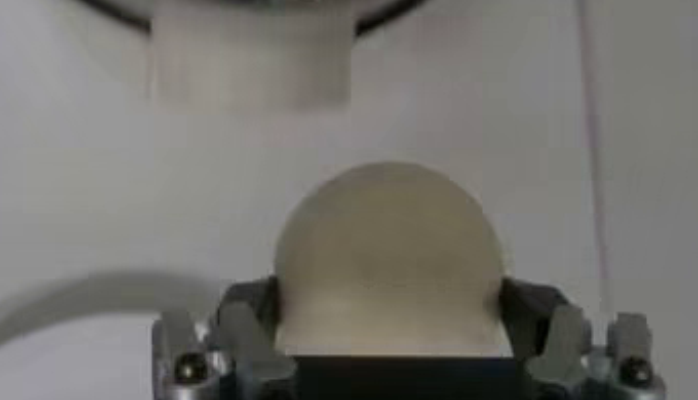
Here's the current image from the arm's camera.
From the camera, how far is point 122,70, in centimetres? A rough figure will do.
47 cm

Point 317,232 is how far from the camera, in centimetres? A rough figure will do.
23 cm

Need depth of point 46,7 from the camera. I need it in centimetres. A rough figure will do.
46 cm

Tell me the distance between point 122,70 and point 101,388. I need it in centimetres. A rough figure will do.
21 cm

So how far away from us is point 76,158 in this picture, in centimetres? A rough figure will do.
46 cm

